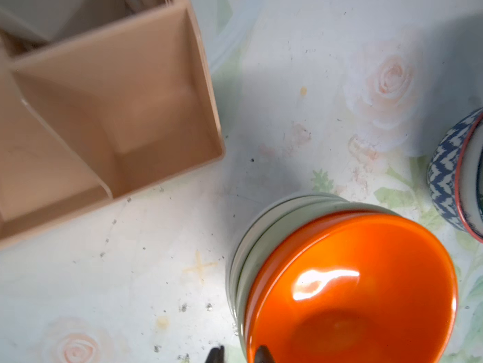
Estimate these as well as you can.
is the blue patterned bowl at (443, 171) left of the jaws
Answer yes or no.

no

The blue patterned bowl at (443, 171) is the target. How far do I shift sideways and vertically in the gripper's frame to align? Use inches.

6.6 inches right, then 1.2 inches up

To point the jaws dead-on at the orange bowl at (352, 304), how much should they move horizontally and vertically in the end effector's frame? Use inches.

2.7 inches right, then 0.9 inches down

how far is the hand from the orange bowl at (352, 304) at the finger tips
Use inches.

3.3 inches

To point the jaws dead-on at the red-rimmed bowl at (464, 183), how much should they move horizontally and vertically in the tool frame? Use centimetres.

16.8 centimetres right, then 2.9 centimetres up

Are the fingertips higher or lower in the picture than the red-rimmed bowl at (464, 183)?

lower

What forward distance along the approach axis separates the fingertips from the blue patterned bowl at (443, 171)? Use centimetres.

12.3 centimetres

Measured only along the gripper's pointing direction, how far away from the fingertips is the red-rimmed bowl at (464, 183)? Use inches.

4.0 inches

